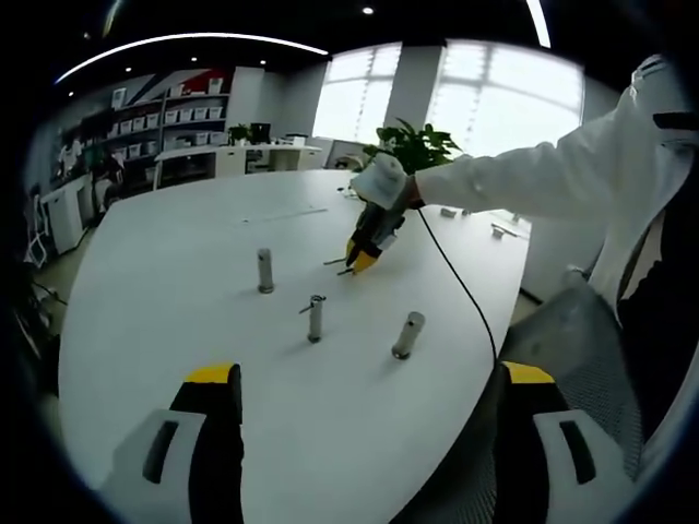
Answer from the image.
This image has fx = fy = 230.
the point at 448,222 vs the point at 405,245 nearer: the point at 405,245
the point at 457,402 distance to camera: 22.4 cm
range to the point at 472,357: 29.0 cm
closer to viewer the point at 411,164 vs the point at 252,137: the point at 411,164
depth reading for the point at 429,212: 92.3 cm
